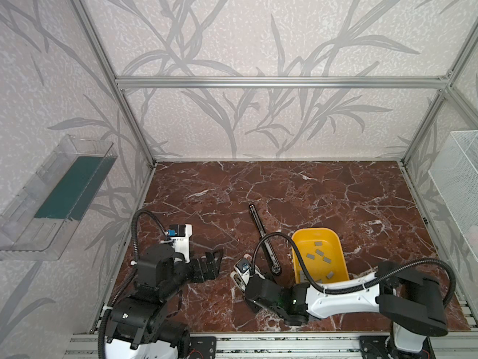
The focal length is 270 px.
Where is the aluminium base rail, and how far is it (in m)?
(202, 348), 0.747 m
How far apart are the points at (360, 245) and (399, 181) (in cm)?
38.8
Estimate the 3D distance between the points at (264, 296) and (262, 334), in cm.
25.8
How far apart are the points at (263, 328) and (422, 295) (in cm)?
49.0
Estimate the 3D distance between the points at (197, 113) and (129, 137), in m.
0.300
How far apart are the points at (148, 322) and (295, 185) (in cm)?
78.5
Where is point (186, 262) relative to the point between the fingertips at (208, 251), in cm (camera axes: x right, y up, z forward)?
-2.8, 0.1, -10.1
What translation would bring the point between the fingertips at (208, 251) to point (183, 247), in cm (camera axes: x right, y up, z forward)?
-3.9, 3.3, -9.4
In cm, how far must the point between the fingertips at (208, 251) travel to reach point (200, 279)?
10.8
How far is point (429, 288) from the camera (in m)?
0.476
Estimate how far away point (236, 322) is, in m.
0.808
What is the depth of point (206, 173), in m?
1.200
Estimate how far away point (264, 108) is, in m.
1.079
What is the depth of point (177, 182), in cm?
115.8
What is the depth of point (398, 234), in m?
1.001
